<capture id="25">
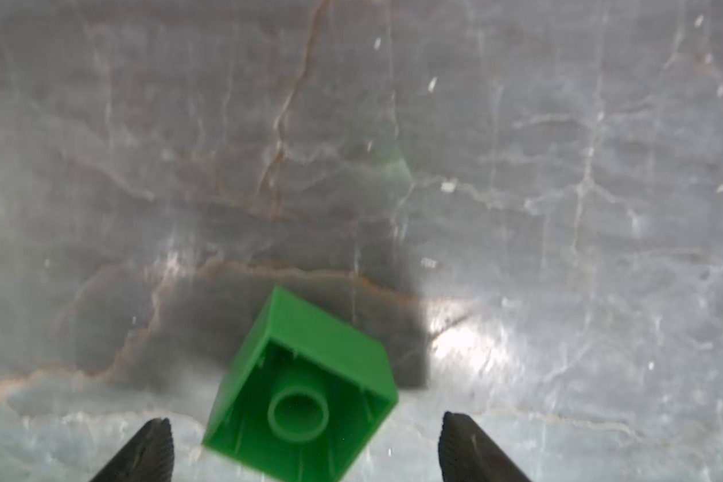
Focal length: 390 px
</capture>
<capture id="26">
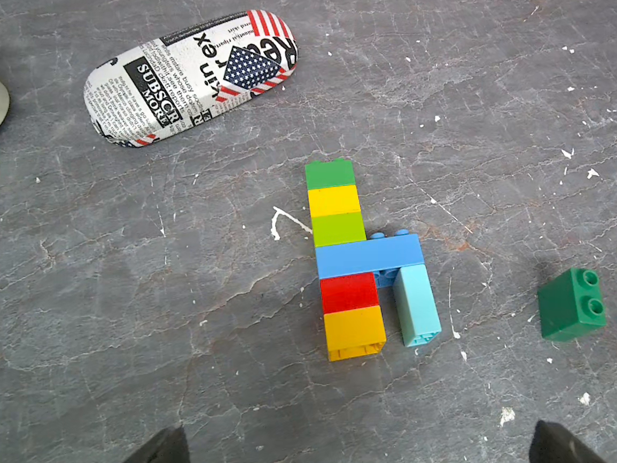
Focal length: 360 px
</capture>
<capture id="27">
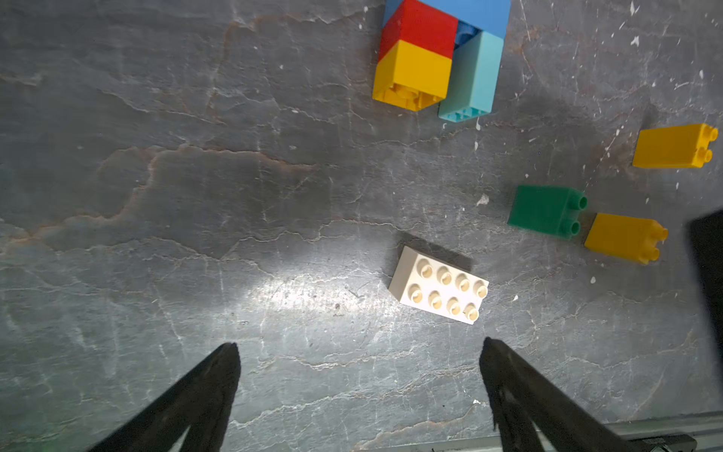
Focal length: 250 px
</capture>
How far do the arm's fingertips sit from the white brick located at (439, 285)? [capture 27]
Approximately 3.5 inches.
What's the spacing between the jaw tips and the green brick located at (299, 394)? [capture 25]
Approximately 0.6 inches.
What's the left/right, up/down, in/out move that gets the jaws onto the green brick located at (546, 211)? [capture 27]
Right by 5.1 inches; up by 0.4 inches; forward by 3.8 inches.
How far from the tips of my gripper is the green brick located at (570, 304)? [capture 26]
Approximately 6.5 inches.
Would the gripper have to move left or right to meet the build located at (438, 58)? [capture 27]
Right.
